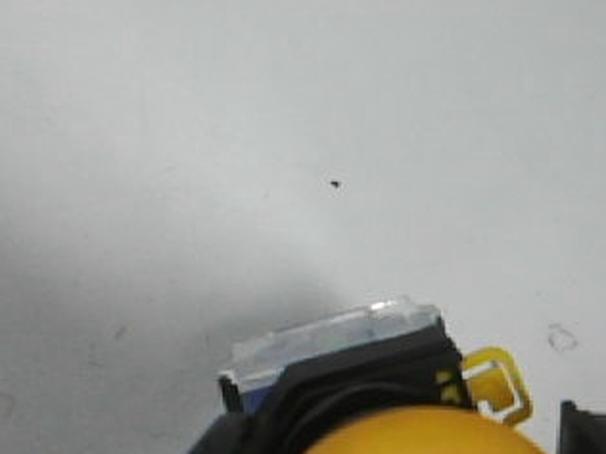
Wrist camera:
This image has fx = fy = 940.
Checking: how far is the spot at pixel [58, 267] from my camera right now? 7.4 in
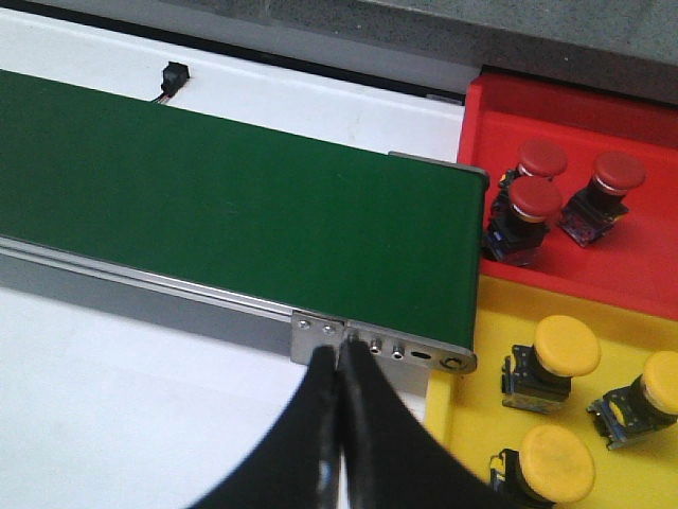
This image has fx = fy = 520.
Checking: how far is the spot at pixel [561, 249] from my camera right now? 17.4 in
